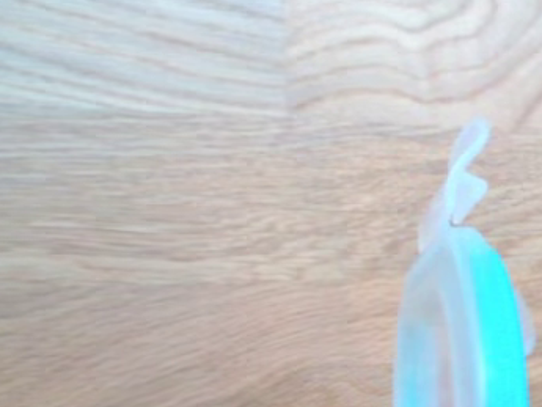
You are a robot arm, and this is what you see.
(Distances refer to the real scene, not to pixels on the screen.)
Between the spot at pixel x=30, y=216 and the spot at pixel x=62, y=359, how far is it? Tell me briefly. 4.0 cm or so.
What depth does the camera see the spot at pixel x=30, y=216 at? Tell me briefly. Maybe 26.2 cm.
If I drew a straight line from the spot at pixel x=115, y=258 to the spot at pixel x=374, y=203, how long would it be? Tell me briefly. Estimated: 8.6 cm.
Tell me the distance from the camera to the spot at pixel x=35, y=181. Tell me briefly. 26.4 cm, roughly.
